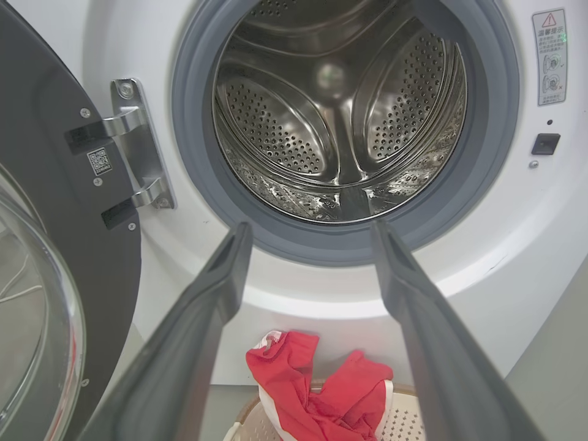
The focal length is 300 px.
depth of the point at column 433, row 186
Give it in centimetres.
37.5
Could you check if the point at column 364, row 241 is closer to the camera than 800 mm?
yes
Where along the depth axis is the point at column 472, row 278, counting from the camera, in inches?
14.5
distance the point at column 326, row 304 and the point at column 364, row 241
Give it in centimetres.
11.2
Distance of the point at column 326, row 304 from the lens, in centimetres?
43.6
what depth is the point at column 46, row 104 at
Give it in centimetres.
22.7
